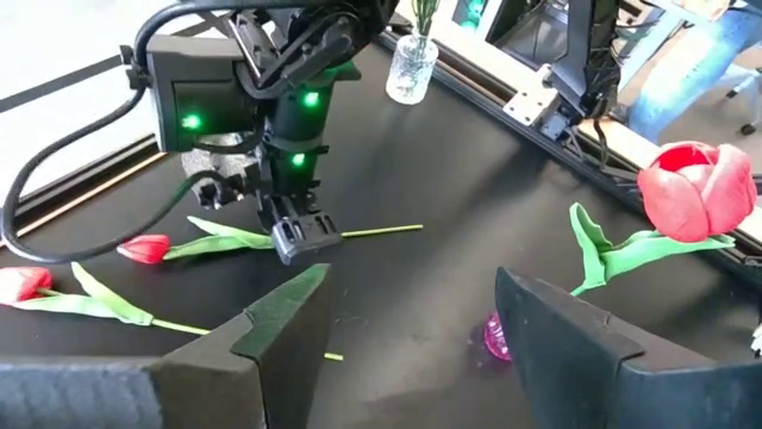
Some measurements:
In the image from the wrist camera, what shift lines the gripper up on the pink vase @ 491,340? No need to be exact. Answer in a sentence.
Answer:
Adjust 10 centimeters right and 21 centimeters down.
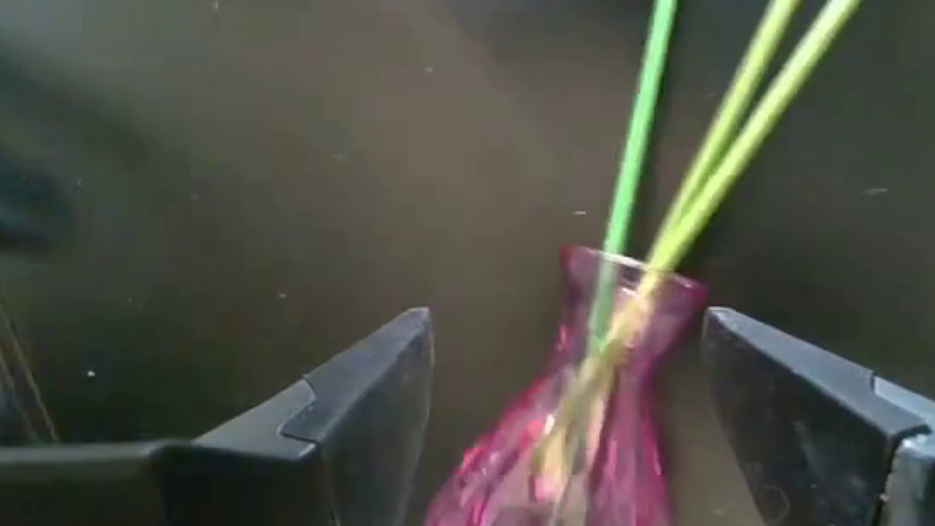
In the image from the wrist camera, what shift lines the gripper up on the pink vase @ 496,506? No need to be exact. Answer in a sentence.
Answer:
Adjust 2 centimeters left and 6 centimeters down.
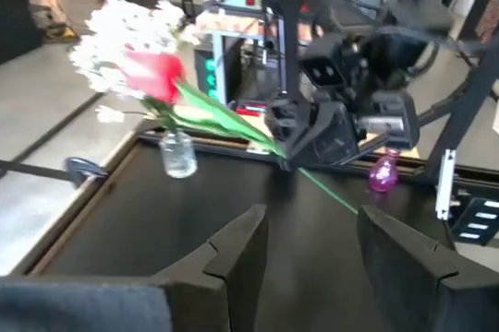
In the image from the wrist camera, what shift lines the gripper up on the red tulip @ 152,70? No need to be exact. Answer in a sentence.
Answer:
Adjust 21 centimeters left and 4 centimeters up.
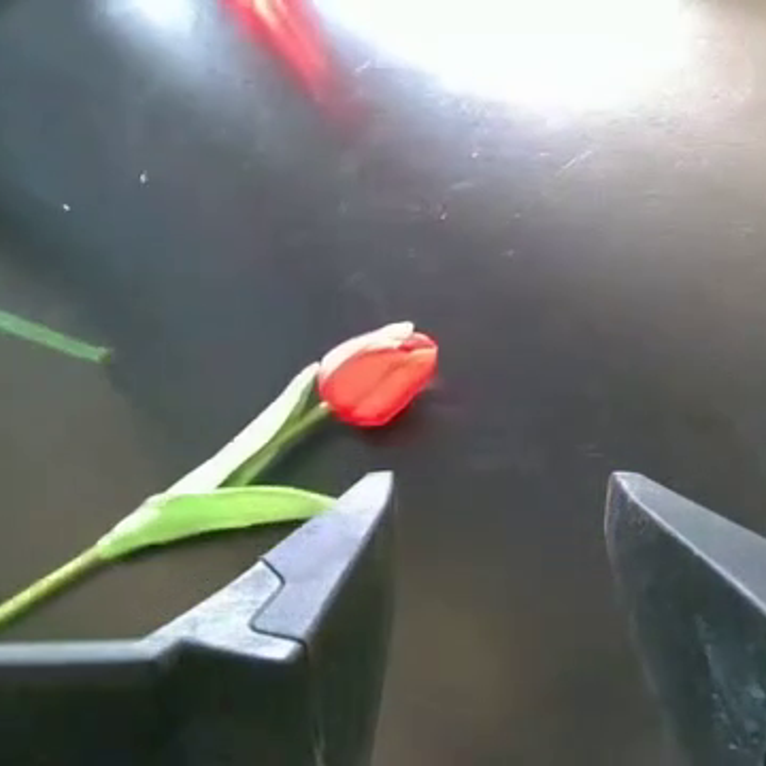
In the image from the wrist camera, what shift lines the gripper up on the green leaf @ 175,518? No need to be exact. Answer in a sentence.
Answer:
Adjust 12 centimeters left and 9 centimeters down.
